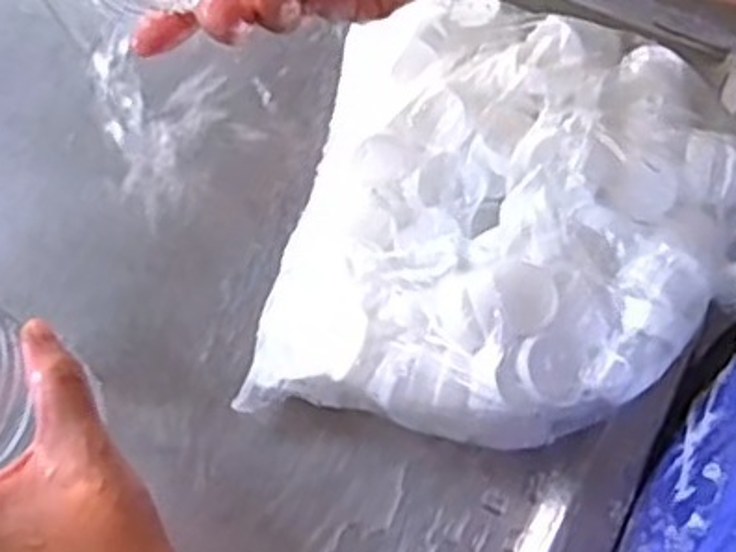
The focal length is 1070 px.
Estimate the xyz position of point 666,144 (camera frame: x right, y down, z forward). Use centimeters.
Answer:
(12.6, -5.6, 45.2)

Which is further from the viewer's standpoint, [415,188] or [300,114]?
[300,114]

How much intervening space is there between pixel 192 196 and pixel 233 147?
0.106 feet

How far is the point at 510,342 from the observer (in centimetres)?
43.7

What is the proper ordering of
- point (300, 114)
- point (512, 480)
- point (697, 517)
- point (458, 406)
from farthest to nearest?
point (300, 114) > point (512, 480) > point (458, 406) > point (697, 517)

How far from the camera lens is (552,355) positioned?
439mm

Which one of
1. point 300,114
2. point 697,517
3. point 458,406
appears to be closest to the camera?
point 697,517

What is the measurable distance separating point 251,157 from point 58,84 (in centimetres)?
11.2

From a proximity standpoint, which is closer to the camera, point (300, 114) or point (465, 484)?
point (465, 484)

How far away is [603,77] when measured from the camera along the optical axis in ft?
1.57

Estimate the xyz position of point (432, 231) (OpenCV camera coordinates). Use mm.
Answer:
(29, -20, 480)

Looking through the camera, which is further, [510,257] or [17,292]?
[17,292]

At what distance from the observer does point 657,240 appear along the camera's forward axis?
446 millimetres

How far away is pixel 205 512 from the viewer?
498mm

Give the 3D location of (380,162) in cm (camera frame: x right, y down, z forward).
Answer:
(0.5, -5.1, 48.0)

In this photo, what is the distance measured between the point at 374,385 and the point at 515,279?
2.92 inches

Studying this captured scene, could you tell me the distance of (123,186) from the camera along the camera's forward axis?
532 mm

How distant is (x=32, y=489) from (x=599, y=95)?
284 millimetres

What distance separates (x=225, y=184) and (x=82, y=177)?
7.3cm

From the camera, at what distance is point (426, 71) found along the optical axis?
0.49 meters

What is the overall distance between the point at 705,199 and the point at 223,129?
9.33 inches

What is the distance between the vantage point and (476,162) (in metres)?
0.48

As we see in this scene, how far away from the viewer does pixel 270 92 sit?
21.45 inches
